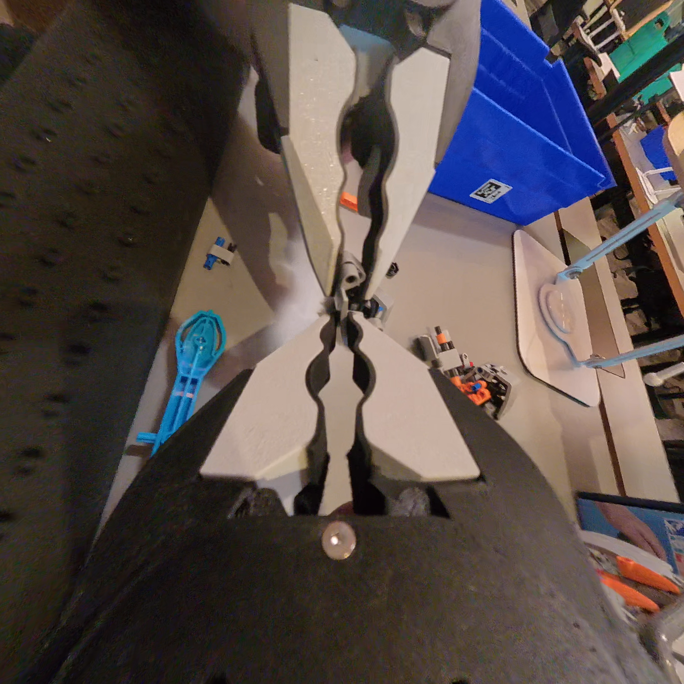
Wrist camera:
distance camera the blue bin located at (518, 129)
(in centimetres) 25.6
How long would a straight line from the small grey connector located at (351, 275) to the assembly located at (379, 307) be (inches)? 3.2
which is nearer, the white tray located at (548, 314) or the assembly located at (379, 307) assembly
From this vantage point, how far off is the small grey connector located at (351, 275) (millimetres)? 128
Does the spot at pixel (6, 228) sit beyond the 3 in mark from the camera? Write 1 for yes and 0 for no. 1
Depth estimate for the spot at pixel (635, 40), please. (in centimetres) 200.3
